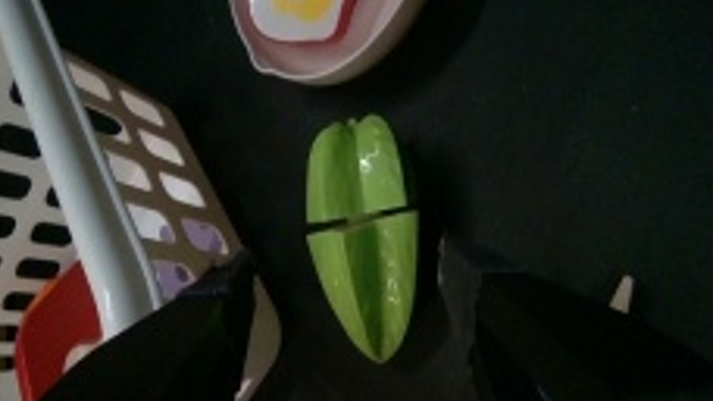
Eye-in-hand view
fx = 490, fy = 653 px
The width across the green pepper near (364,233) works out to 0.05 m.
